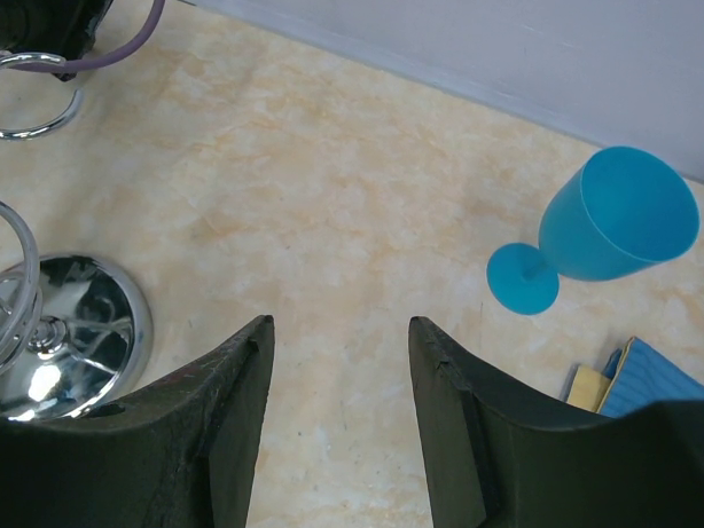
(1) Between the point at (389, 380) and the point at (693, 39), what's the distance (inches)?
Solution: Straight line: 16.3 in.
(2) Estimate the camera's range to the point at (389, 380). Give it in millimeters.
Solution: About 392 mm.
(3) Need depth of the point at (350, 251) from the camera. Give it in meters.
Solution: It's roughly 0.430 m from the lens.
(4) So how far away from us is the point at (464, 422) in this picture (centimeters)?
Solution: Looks like 8.1 cm.
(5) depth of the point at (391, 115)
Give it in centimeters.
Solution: I'd say 49.2 cm.
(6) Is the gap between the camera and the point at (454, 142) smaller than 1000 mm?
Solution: yes
